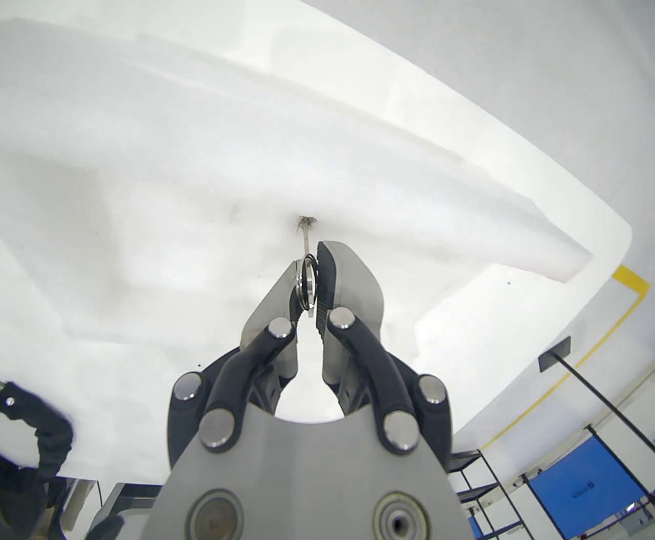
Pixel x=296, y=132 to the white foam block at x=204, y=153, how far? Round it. 6 cm
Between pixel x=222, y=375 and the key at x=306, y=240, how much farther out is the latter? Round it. 10 cm
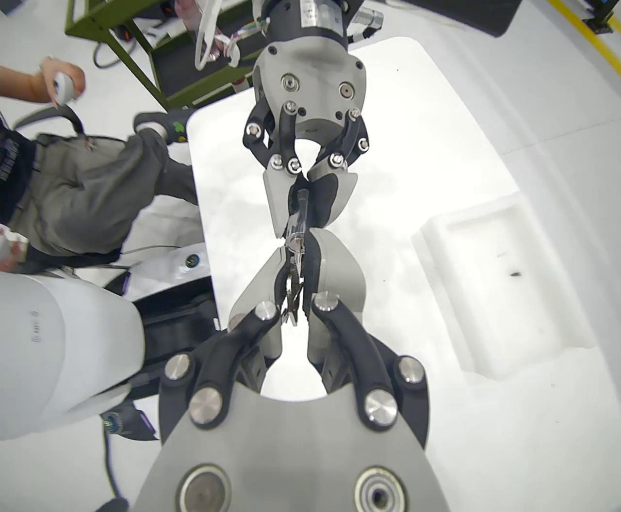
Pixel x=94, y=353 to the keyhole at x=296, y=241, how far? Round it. 39 cm
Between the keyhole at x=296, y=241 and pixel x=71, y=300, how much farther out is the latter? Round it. 19 cm
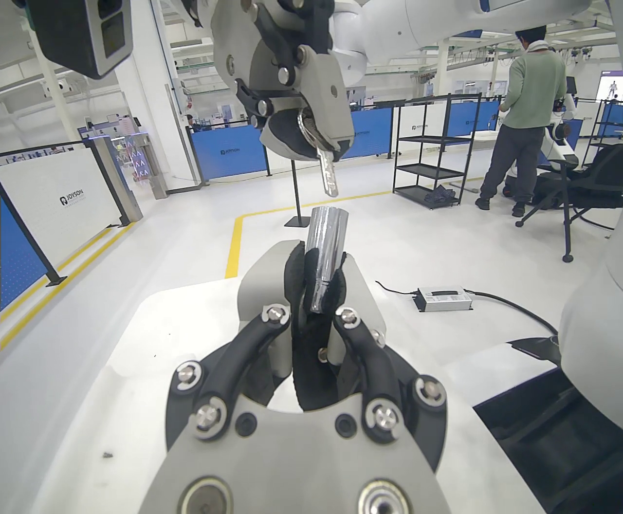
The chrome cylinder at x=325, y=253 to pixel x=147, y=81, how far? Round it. 546 cm
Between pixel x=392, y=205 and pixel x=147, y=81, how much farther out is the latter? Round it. 99 cm
